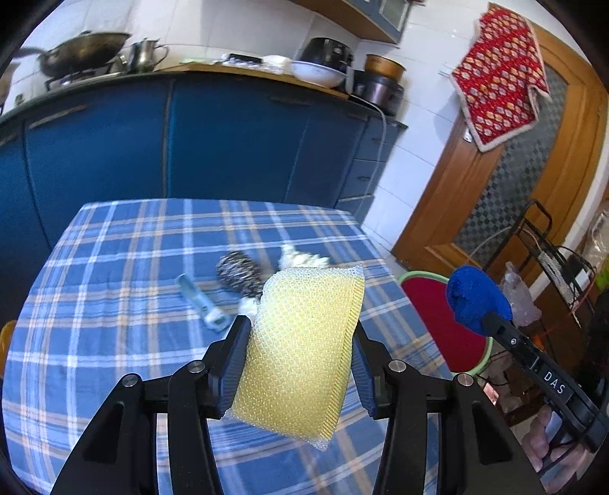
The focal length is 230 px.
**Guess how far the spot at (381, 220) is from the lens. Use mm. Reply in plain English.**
Seen from the camera, the spot at (381, 220) lies at a depth of 1477 millimeters.

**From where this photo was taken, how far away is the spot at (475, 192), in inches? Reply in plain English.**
Seen from the camera, the spot at (475, 192) lies at a depth of 36.6 inches.

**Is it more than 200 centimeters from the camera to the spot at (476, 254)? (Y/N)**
N.

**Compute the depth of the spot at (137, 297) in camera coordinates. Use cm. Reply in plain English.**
Along the camera's viewing axis, the spot at (137, 297) is 22.4 centimeters out.

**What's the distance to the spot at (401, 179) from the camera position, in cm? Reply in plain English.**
The spot at (401, 179) sits 127.8 centimeters from the camera.

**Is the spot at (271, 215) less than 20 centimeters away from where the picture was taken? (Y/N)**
N.

